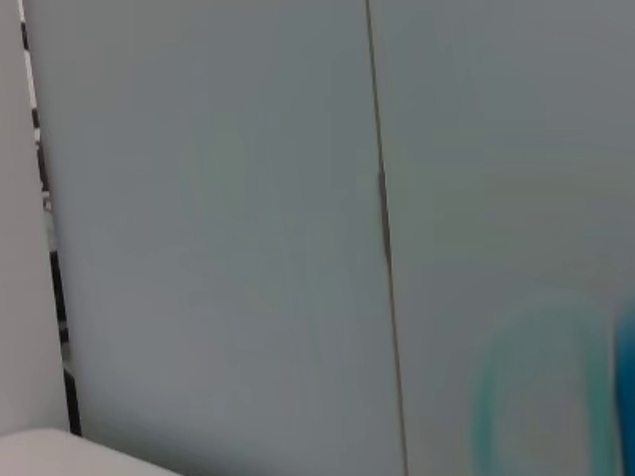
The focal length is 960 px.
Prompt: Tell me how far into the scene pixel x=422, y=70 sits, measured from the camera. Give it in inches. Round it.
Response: 18 in.

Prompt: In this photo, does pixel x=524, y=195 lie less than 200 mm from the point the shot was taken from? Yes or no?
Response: No.

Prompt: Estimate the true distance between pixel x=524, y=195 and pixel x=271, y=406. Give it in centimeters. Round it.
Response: 25 cm.

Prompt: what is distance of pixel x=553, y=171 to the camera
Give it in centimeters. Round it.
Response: 41 cm.

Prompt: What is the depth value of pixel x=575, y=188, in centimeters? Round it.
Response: 41 cm.

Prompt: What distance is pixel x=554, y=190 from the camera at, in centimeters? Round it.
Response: 42 cm.

